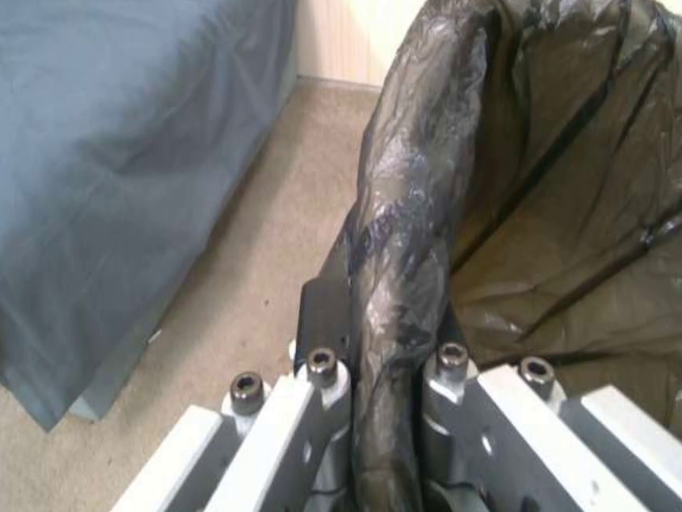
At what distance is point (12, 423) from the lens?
518mm

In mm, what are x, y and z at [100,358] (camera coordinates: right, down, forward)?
(-267, 86, 425)

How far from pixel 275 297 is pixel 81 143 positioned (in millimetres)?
332

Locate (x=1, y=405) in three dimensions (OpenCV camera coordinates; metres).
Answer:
(-0.480, 0.158, 0.535)

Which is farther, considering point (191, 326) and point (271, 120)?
point (271, 120)

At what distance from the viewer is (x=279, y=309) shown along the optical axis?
629 mm

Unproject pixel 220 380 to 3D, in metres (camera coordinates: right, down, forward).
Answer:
(-0.175, 0.136, 0.562)

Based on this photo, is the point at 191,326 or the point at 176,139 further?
the point at 191,326

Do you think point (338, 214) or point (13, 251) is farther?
point (338, 214)

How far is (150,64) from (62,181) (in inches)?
6.40

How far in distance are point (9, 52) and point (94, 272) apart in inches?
10.08

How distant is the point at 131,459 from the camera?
0.498m

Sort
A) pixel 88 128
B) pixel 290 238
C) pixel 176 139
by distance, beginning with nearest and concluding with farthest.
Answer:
pixel 88 128
pixel 176 139
pixel 290 238

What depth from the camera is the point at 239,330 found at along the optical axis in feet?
1.997

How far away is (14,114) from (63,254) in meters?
0.130

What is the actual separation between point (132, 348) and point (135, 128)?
26.1 centimetres

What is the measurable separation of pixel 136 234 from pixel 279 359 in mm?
239

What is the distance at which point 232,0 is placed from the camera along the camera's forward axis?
23.34 inches

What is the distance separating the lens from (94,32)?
0.490 metres

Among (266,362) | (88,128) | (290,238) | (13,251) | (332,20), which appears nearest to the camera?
(13,251)

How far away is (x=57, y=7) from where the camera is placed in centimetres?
53.0

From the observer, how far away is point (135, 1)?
545 millimetres

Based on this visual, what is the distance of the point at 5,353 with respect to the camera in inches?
13.19
